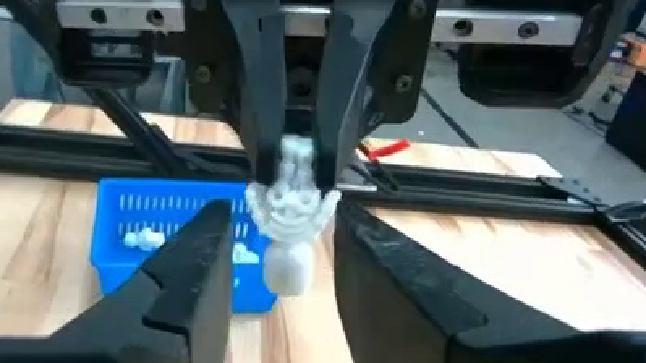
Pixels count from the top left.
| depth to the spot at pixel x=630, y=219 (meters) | 0.667 |
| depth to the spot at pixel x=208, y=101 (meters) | 0.169 |
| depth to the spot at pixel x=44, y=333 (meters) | 0.349 |
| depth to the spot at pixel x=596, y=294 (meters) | 0.558 |
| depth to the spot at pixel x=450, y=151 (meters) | 0.779 |
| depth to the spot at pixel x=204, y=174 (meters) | 0.540 |
